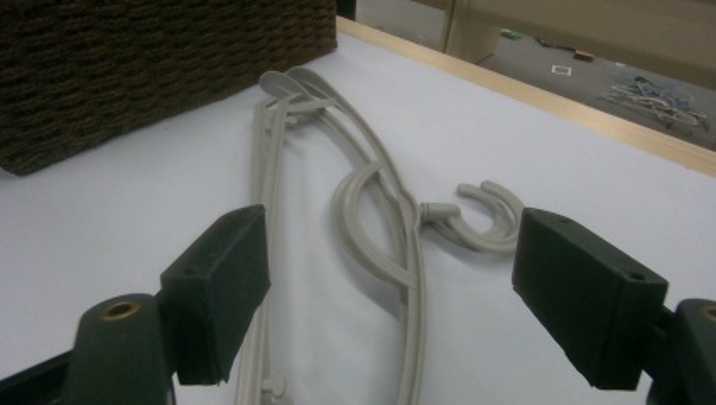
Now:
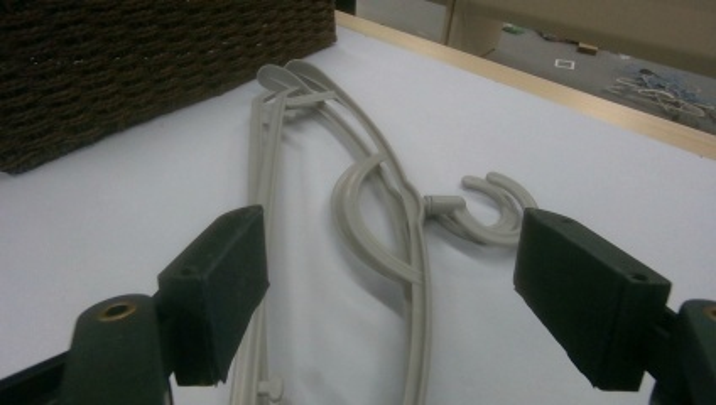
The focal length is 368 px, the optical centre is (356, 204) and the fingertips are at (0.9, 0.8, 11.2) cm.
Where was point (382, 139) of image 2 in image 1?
[381, 146]
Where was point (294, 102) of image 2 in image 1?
[296, 108]
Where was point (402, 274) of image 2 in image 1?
[398, 278]
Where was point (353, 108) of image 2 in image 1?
[353, 116]
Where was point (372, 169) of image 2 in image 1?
[371, 176]
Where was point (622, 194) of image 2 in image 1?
[611, 204]
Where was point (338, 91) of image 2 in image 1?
[338, 99]
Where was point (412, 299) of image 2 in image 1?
[408, 302]
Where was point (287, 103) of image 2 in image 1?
[289, 110]
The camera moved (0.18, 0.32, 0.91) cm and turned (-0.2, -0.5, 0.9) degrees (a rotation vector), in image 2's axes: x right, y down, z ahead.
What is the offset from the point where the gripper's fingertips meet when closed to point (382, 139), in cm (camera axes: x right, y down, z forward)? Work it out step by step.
In image 1: (381, 146)
Lens distortion: small
With the camera's turn undone = (381, 146) rotated by (0.2, 0.5, -0.9) degrees = (383, 144)
Parallax in y = 144 - 139 = 5 px, too small to triangulate
Depth: about 30.4 cm
Right of the camera = (x - centre x) * depth / focal length = (382 - 356) * 30.4 / 368 = 2.1 cm
Down from the camera = (y - centre y) * depth / focal length = (139 - 204) * 30.4 / 368 = -5.4 cm
Offset = (right, down, depth) - fingertips = (2.1, -5.4, 30.4) - (0.9, 0.8, 11.2) = (1.2, -6.2, 19.2) cm
If I closed now, would that point be between the fingertips? no
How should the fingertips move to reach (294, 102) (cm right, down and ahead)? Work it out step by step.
In image 1: (296, 108)
Lens distortion: small
With the camera's turn undone = (296, 108) rotated by (0.2, 0.5, -0.9) degrees = (298, 108)
Parallax in y = 108 - 102 = 6 px, too small to triangulate
Depth: about 33.6 cm
Right of the camera = (x - centre x) * depth / focal length = (294 - 356) * 33.6 / 368 = -5.7 cm
Down from the camera = (y - centre y) * depth / focal length = (102 - 204) * 33.6 / 368 = -9.3 cm
Offset = (right, down, depth) - fingertips = (-5.7, -9.3, 33.6) - (0.9, 0.8, 11.2) = (-6.6, -10.1, 22.4) cm
If I closed now, would that point be between the fingertips? no
